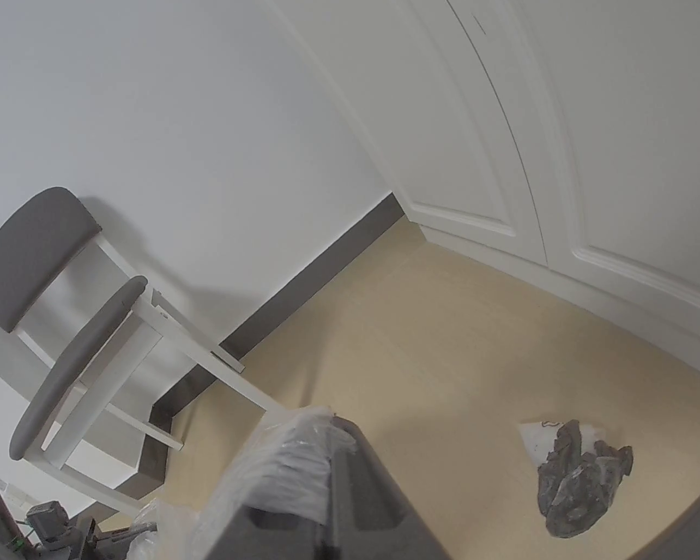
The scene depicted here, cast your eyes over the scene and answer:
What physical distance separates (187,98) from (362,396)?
84.6cm

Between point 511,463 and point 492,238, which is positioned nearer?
point 511,463

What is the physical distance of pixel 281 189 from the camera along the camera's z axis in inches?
30.75

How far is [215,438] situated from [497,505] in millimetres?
704

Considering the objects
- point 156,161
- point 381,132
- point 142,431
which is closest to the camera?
point 381,132

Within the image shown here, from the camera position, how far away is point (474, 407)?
40.6 cm

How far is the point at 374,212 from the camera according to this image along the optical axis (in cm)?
92.4

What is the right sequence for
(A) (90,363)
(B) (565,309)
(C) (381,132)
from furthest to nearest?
(C) (381,132)
(B) (565,309)
(A) (90,363)

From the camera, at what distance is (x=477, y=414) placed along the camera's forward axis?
0.395 m

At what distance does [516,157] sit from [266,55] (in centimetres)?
71.2

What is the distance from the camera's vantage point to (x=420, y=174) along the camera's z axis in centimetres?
52.6

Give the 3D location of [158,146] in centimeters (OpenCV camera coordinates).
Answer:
(-50.2, -35.7, 60.4)

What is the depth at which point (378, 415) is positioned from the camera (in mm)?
491

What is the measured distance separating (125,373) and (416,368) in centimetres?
50.7

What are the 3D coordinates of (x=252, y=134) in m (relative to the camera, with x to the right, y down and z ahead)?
(-0.262, -0.403, 0.695)

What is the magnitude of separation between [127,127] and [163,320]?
578 millimetres

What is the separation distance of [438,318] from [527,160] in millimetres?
360

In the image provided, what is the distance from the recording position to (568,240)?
324mm

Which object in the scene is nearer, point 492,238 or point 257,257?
point 492,238

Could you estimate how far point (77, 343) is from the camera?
30.3 centimetres

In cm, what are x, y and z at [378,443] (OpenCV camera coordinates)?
(5.3, 28.2, 44.9)

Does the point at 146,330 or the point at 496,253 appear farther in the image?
the point at 496,253

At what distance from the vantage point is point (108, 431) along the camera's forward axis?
591mm
